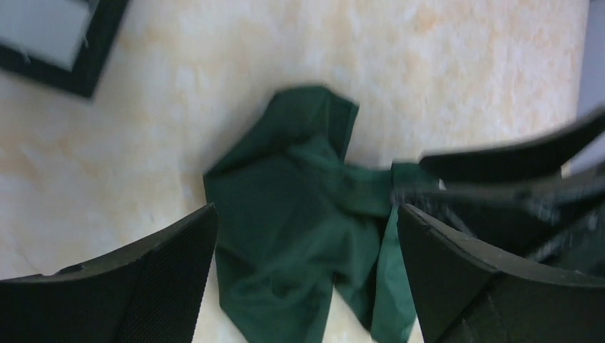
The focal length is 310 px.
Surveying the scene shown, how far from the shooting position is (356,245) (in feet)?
0.76

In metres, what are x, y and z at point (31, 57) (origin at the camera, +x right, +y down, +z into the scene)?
(-0.146, -0.060, 0.161)

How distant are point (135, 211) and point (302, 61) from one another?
18.3 cm

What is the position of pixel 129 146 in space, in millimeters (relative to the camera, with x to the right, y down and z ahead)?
(-121, -17, 208)

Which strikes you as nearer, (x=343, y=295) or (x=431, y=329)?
(x=431, y=329)

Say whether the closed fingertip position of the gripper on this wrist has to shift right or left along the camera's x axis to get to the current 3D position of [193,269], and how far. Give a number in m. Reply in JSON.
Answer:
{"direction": "left", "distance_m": 0.043}

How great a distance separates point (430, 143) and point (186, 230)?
0.35m

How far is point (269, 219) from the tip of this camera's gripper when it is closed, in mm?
71

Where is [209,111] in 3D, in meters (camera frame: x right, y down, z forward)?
(-0.075, -0.046, 0.235)

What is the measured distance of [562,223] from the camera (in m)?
0.15

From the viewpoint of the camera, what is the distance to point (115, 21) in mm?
182

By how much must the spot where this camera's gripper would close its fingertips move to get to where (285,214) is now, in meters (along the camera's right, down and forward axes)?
(-0.015, 0.010, 0.065)

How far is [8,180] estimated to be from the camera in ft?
0.58

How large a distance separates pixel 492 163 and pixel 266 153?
168 mm

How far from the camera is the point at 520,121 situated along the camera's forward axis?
0.52 metres

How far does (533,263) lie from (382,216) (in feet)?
0.56

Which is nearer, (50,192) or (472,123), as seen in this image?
(50,192)

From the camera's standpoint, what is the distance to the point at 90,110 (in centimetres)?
19.4

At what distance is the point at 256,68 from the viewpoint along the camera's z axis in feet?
0.83

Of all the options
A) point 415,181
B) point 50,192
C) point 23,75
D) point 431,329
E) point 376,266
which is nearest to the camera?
point 431,329

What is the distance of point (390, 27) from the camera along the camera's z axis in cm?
33.5

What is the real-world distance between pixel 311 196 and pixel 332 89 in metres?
0.13

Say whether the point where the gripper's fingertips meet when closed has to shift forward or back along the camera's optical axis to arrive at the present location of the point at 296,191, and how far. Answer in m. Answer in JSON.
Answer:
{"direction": "forward", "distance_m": 0.069}

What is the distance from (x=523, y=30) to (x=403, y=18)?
0.30 m

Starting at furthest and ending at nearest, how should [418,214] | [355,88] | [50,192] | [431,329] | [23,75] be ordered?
[355,88] → [50,192] → [23,75] → [418,214] → [431,329]

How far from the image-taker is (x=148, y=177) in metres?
0.21
